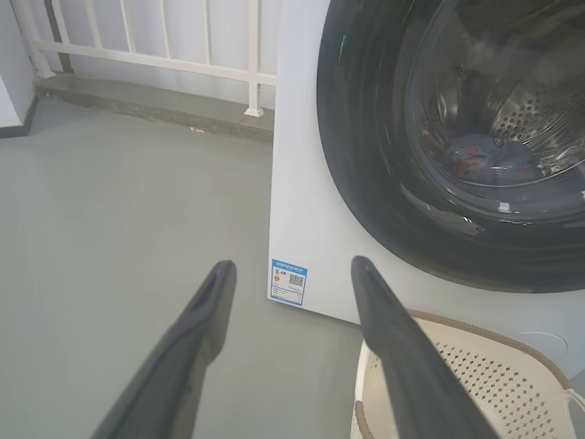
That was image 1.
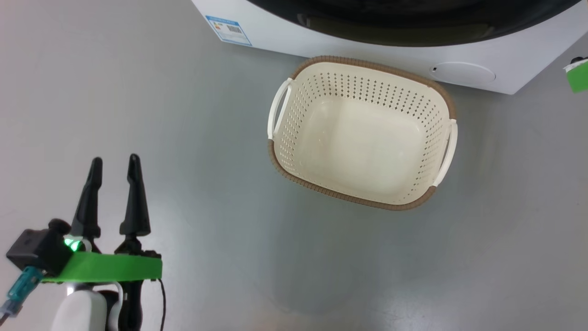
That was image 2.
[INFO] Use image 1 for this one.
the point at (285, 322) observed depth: 0.589 metres
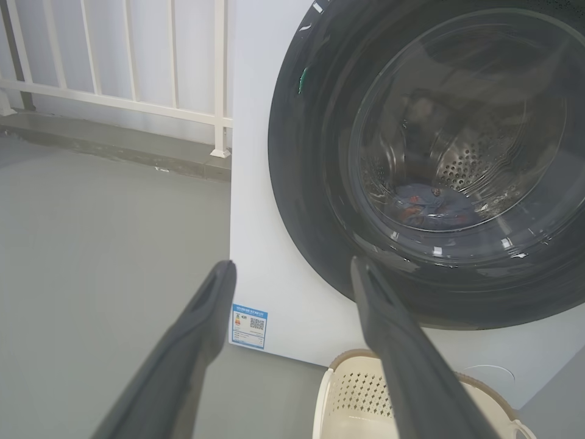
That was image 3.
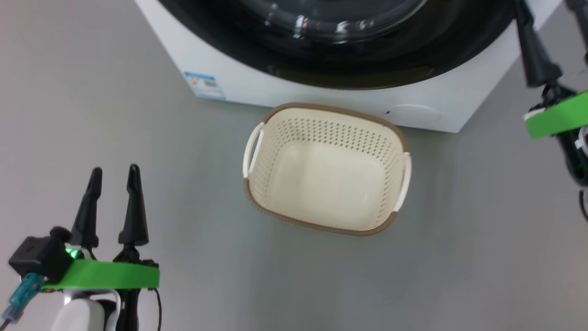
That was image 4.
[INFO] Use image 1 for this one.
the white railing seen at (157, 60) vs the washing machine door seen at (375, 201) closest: the washing machine door
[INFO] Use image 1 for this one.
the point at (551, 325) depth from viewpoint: 0.444 metres
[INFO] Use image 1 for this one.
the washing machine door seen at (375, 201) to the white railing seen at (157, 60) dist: 1.270 metres
